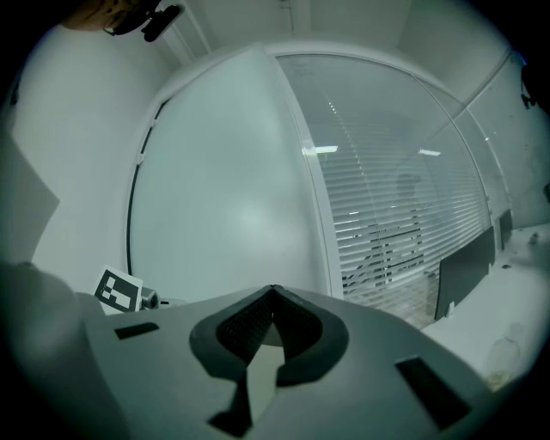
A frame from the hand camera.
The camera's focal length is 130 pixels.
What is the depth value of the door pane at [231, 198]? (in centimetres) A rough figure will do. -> 41 centimetres
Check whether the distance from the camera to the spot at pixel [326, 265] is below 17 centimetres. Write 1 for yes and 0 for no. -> 0
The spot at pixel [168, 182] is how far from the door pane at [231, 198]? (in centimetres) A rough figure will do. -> 35 centimetres
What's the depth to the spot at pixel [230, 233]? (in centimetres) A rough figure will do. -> 39 centimetres
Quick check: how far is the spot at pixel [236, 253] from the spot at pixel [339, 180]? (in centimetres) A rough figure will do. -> 38 centimetres
